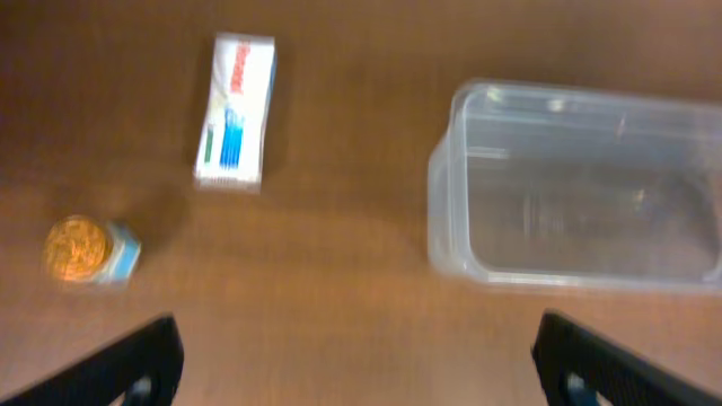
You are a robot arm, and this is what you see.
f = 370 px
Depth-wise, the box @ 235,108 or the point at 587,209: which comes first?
the box @ 235,108
